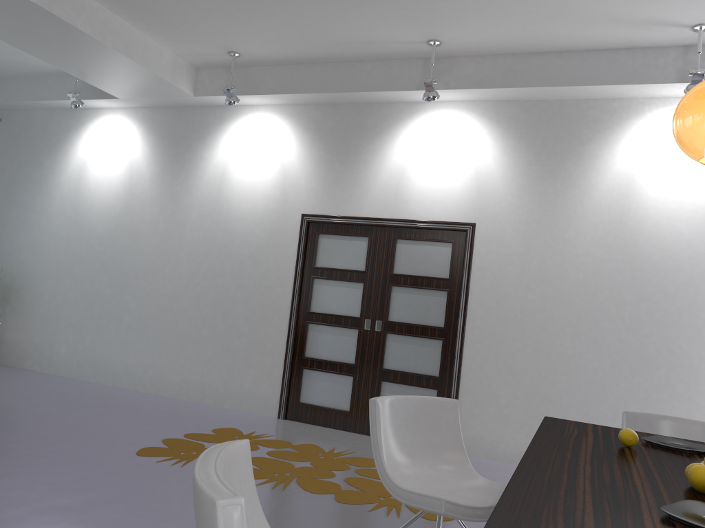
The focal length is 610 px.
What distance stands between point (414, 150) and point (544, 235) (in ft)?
4.79

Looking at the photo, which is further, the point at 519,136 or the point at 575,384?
the point at 519,136

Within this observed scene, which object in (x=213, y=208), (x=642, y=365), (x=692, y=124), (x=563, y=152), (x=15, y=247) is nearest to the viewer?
(x=692, y=124)

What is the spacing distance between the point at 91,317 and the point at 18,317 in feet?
3.71

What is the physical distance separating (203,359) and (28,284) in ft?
8.85

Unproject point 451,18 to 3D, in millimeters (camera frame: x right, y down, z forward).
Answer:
(770, -1914, 4760)

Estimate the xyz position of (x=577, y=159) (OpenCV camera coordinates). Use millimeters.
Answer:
(1940, -900, 5270)

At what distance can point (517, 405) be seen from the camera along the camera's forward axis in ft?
17.2

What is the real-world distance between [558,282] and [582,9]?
2.16 meters

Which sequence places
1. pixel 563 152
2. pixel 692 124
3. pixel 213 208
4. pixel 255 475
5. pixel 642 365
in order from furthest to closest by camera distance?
pixel 213 208
pixel 563 152
pixel 642 365
pixel 255 475
pixel 692 124

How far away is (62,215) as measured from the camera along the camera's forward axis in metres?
7.36

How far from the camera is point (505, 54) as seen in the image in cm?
529

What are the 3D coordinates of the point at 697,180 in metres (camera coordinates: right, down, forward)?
(2.78, -0.67, 4.92)

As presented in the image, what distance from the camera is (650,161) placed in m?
5.06

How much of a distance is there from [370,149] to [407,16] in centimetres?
147

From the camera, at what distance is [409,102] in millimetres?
5877

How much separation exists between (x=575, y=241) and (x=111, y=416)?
4297mm

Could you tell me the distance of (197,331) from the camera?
6.49 metres

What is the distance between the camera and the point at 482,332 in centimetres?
541

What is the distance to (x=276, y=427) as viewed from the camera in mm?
5642

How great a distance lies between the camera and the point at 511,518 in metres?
1.32

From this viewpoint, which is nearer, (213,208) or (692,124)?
(692,124)

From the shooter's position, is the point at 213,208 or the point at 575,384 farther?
the point at 213,208
